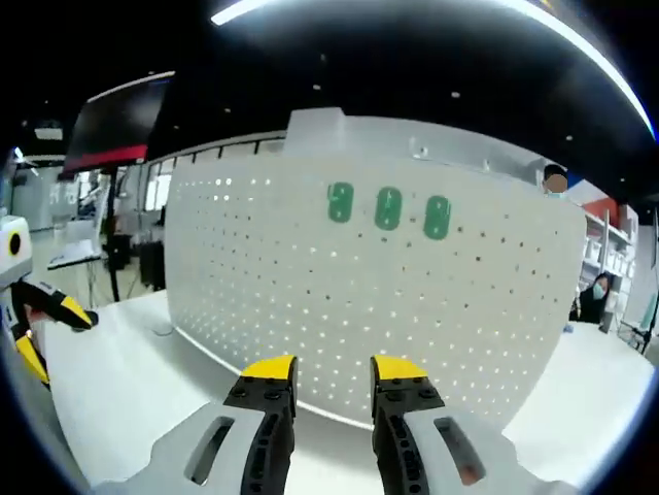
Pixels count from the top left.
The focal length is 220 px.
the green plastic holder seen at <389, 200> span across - 0.03 metres
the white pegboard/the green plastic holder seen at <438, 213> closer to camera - the green plastic holder
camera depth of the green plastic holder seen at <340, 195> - 0.23 metres
